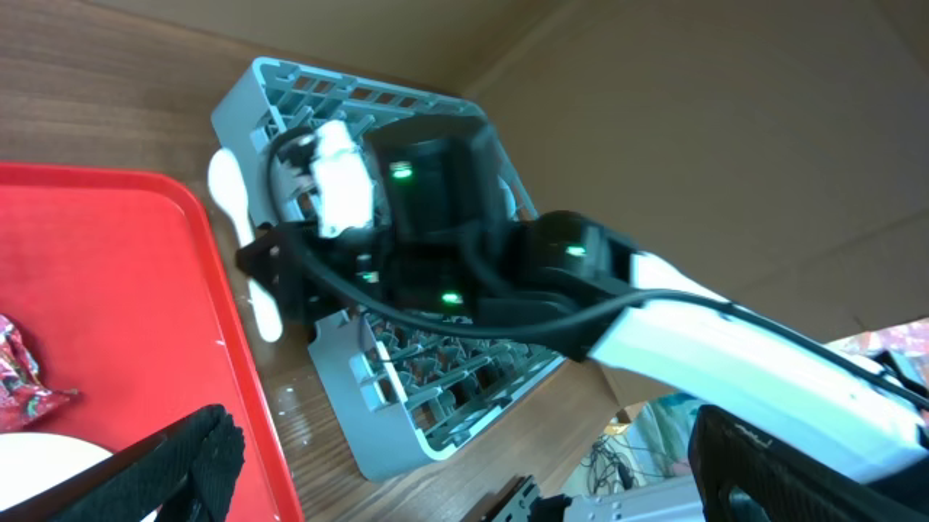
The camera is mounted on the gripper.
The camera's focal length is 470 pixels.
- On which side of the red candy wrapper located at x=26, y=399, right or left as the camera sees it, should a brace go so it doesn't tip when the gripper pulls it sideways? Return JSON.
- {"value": "right"}
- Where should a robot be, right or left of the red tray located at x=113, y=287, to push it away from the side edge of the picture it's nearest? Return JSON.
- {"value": "left"}
